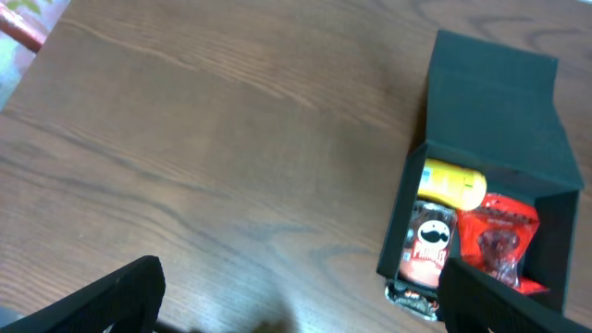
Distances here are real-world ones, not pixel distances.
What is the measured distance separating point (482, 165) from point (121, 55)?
1.998ft

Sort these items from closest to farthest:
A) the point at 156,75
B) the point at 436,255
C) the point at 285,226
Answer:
the point at 436,255, the point at 285,226, the point at 156,75

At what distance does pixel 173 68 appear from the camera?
0.522 m

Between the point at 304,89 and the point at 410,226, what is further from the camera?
the point at 304,89

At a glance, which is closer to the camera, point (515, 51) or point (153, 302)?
point (153, 302)

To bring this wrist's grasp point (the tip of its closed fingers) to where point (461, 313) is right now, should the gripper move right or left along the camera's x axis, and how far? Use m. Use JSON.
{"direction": "right", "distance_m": 0.046}

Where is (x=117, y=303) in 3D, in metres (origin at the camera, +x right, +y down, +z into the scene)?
(-0.045, 0.034, 0.074)

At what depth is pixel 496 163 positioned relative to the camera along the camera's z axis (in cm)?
37.8

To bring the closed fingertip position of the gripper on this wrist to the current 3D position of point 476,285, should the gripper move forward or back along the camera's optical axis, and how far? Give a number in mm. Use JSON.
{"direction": "back", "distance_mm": 21}

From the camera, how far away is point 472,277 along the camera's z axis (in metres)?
0.077

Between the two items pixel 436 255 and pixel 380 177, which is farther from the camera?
pixel 380 177

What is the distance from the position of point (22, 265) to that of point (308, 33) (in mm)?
591

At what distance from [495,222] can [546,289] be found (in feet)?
0.312

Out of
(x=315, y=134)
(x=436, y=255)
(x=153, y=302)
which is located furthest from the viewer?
(x=315, y=134)

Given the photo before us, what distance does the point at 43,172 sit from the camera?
1.608 feet

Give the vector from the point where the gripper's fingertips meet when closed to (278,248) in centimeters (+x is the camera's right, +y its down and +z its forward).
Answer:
(-2.7, 8.8, 35.2)

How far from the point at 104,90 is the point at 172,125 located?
0.146 meters

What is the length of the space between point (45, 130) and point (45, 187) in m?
0.099

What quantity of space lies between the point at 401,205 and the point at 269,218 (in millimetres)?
194

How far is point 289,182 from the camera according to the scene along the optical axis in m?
0.469

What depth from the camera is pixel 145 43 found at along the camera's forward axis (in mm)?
536

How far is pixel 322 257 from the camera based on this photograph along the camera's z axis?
442 mm

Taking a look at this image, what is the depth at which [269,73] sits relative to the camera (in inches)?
20.16

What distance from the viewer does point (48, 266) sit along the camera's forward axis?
455mm

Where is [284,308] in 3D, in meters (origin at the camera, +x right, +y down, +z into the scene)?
(-0.019, 0.203, 0.428)

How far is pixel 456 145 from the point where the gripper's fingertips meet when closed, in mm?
363

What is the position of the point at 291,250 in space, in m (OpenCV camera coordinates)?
(-0.009, 0.124, 0.446)
